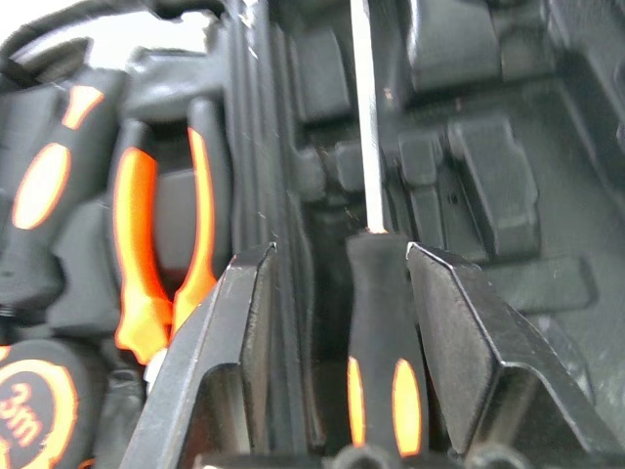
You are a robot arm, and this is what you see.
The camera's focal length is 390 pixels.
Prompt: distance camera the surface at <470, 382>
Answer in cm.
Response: Estimated at 6.9 centimetres.

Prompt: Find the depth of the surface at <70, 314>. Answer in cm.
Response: It's roughly 15.1 centimetres from the lens.

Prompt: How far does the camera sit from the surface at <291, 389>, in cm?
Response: I'd say 12.1 centimetres.

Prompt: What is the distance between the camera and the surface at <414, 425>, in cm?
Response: Looks like 10.2 centimetres.

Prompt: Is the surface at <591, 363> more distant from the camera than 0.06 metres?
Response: yes

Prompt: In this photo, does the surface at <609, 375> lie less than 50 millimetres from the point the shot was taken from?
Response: no

